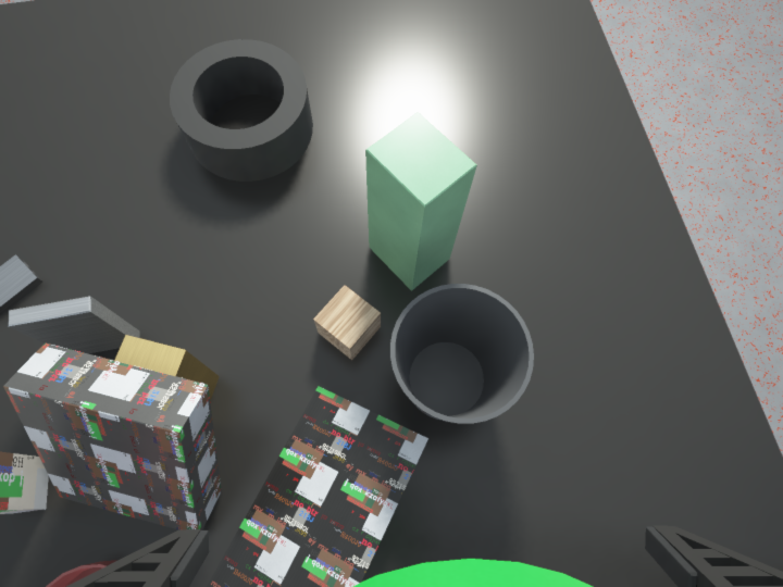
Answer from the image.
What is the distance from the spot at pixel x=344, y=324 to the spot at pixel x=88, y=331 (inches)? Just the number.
7
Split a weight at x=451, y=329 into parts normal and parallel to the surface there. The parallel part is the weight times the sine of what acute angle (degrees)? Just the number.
81
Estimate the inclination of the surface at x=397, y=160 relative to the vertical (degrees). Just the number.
90
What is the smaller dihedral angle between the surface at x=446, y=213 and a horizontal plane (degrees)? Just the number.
90
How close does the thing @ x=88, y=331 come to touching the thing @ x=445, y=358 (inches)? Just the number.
8
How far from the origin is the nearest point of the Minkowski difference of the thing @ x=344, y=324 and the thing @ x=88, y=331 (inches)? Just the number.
5
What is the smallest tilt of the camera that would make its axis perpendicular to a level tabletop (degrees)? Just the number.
21
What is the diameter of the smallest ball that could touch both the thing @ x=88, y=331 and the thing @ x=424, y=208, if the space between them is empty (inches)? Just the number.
8
